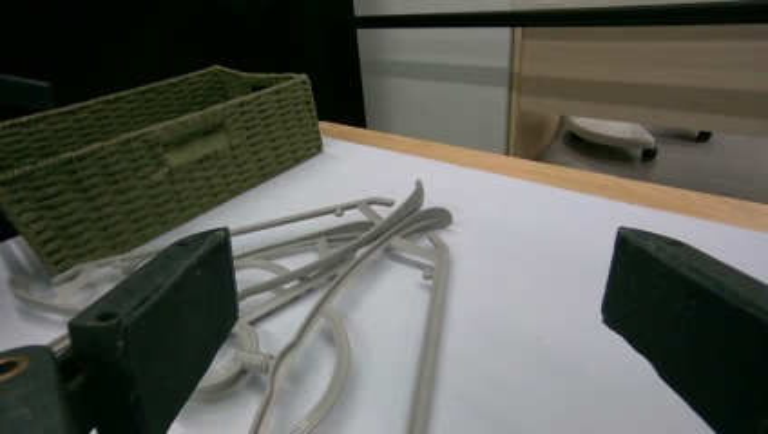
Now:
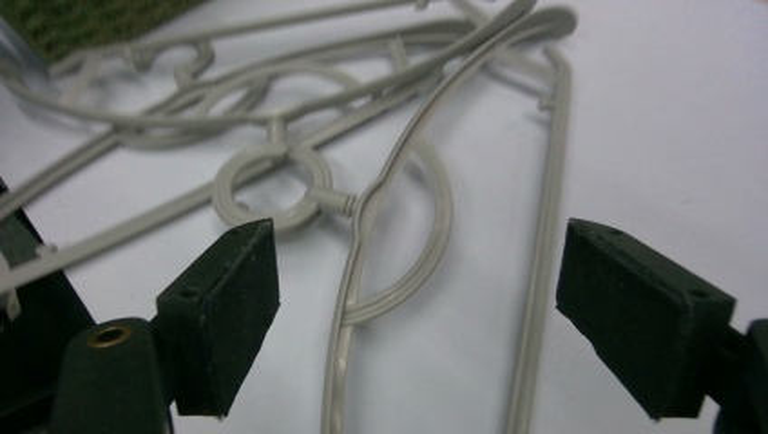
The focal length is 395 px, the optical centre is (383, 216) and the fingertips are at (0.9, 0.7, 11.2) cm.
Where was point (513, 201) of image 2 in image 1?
[403, 349]
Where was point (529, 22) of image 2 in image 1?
[417, 218]
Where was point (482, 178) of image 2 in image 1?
[380, 334]
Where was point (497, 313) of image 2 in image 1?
out of view
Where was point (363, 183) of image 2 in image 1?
[282, 345]
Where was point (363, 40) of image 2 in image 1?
[297, 241]
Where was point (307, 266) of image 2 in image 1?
[229, 421]
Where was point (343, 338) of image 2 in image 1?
out of view
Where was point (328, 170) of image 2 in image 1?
[256, 338]
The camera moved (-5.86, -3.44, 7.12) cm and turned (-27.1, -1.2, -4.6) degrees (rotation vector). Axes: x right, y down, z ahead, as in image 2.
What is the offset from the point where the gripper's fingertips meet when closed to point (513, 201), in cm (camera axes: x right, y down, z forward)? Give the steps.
In image 1: (403, 349)
Lens distortion: small
Corrected for the turn = (403, 349) rotated by (27.1, 1.2, 4.6) degrees = (408, 159)
Parallax in x = 408 - 513 = -105 px
Pixels from centre = 408 - 383 = 25 px
Depth = (focal length * move right - pixels from centre * move ahead) / parallax = (395 * (-5.86) - 25 * 7.12) / (-105) = (-2314.7 - 178) / (-105) = -2492.7 / (-105) = 23.7 cm
Right of the camera = (x - centre x) * depth / focal length = (513 - 383) * 23.7 / 395 = 7.8 cm
Down from the camera = (y - centre y) * depth / focal length = (201 - 216) * 23.7 / 395 = -0.9 cm
Offset = (right, down, depth) - fingertips = (7.8, -0.9, 23.7) - (0.9, 0.7, 11.2) = (6.9, -1.6, 12.5) cm
Would the fingertips close on that exact spot? no
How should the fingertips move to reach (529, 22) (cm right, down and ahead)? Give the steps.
In image 1: (417, 218)
Lens distortion: small
Corrected for the turn = (417, 218) rotated by (27.1, 1.2, 4.6) degrees = (438, 20)
Parallax in x = 438 - 529 = -91 px
Pixels from centre = 438 - 383 = 55 px
Depth = (focal length * move right - pixels from centre * move ahead) / parallax = (395 * (-5.86) - 55 * 7.12) / (-91) = (-2314.7 - 391.6) / (-91) = -2706.3 / (-91) = 29.7 cm
Right of the camera ~ 11.1 cm
Down from the camera ~ -14.7 cm
Offset = (right, down, depth) - fingertips = (11.1, -14.7, 29.7) - (0.9, 0.7, 11.2) = (10.2, -15.4, 18.5) cm
Would the fingertips close on that exact spot? no
